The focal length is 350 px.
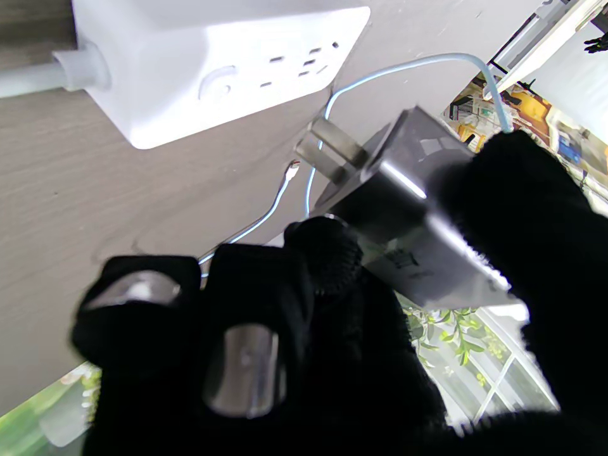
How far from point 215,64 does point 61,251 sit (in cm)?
14.9

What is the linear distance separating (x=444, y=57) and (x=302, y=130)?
9.56 inches

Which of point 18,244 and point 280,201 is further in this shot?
point 280,201

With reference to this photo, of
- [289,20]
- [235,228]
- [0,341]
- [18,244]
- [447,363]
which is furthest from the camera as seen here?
[447,363]

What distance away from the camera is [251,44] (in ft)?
0.386

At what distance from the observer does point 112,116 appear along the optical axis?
0.116 metres

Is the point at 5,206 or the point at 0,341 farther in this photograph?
the point at 0,341

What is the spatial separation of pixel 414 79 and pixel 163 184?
0.335 metres

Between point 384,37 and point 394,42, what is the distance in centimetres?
2.6

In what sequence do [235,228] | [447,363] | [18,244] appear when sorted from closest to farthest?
[18,244] → [235,228] → [447,363]

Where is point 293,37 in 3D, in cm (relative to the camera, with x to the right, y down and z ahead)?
(-0.4, -7.3, 13.2)

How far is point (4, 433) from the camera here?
338mm

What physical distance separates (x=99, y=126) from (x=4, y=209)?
5.3 cm

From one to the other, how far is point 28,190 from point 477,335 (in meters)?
0.692

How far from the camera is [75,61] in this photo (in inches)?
3.72

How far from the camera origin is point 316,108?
0.293 m

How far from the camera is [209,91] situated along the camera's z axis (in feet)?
0.399

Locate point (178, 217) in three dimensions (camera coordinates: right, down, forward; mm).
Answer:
(-98, -8, 264)

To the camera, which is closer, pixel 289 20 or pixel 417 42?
pixel 289 20

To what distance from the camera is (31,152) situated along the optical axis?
126 millimetres

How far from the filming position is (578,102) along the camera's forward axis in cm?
211.5

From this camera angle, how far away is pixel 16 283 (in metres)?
0.181

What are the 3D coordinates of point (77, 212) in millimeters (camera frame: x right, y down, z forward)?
(-118, -8, 174)
